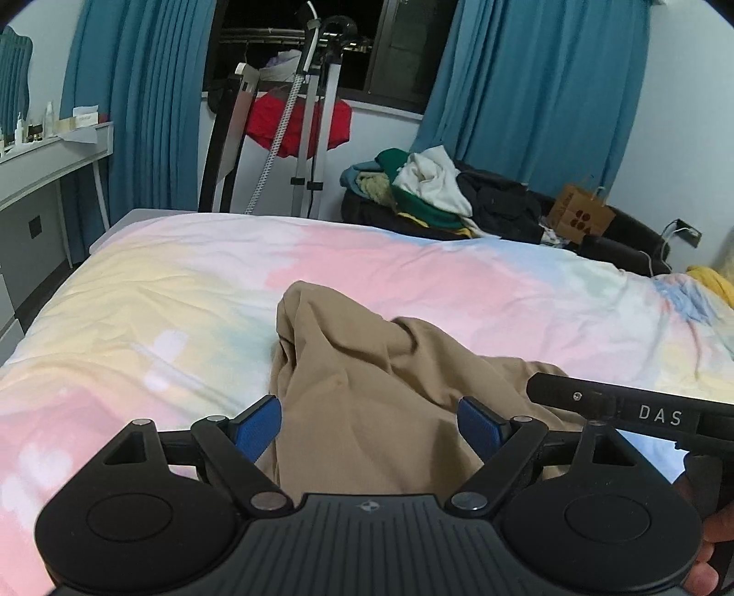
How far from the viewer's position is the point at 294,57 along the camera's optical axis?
1.60m

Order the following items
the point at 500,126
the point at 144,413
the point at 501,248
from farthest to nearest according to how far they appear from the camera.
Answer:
the point at 500,126 > the point at 501,248 > the point at 144,413

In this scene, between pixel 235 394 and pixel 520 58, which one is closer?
pixel 235 394

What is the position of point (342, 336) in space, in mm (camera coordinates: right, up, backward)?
(-17, -12, -212)

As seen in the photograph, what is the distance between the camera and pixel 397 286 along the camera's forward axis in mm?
402

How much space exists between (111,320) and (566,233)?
1948mm

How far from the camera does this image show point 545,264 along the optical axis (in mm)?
569

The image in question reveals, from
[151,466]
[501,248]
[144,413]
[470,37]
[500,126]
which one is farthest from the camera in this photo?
[500,126]

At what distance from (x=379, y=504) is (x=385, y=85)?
188.6 cm

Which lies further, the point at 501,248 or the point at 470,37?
the point at 470,37

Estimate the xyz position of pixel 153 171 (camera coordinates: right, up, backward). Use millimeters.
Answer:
(-1144, 775, -1422)

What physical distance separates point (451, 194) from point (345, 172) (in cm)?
48.6

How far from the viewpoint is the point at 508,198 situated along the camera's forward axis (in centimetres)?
121.9

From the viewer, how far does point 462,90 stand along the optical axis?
1.31 m

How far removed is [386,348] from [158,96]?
6.023 feet

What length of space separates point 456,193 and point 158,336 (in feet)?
3.77

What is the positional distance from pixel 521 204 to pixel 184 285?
1295mm

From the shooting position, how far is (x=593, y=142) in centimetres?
153.0

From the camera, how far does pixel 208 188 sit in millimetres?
817

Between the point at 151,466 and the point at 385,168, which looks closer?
the point at 151,466

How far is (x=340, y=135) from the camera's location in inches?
46.75

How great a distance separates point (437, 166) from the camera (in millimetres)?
1210

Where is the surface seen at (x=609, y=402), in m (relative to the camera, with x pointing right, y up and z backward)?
(0.174, -0.061, -0.199)
